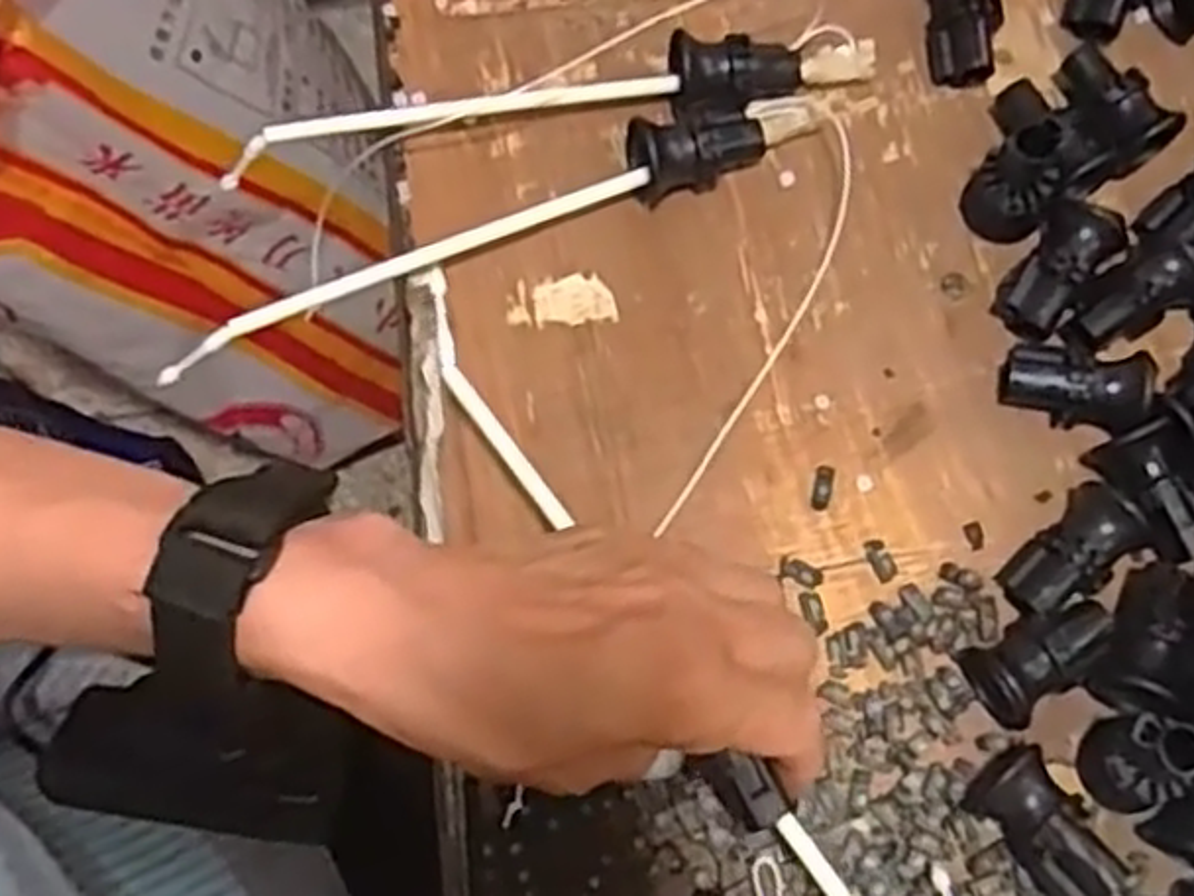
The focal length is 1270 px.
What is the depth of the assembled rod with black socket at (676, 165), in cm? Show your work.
Endpoints: (179, 359), (824, 117)
Actual size ~ 24.4 cm
Size in pixels = sqrt((824 - 179)**2 + (359 - 117)**2) = 689 px
Distance = focal length * actual size / size in pixels = 1270 * 24.4 / 689 = 45.0 cm
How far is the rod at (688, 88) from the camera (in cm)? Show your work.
Endpoints: (248, 141), (874, 42)
Actual size ~ 23.0 cm
Size in pixels = sqrt((874 - 248)**2 + (141 - 42)**2) = 634 px
Distance = focal length * actual size / size in pixels = 1270 * 23.0 / 634 = 46.1 cm
